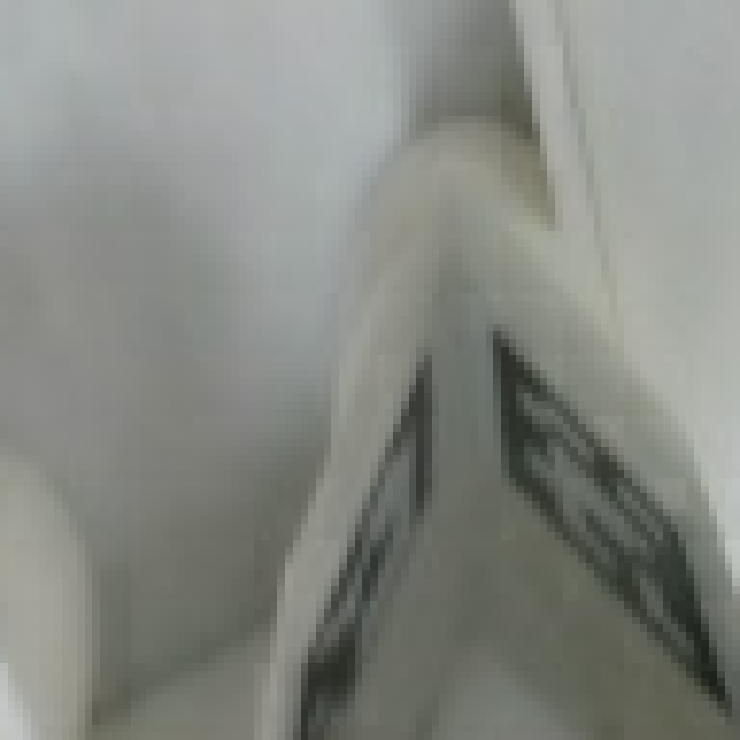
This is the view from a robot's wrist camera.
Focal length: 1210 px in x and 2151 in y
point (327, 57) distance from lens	153 mm.
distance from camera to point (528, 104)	154 mm.
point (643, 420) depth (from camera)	123 mm.
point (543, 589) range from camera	79 mm.
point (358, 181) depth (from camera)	156 mm.
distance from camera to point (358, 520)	110 mm.
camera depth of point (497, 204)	136 mm.
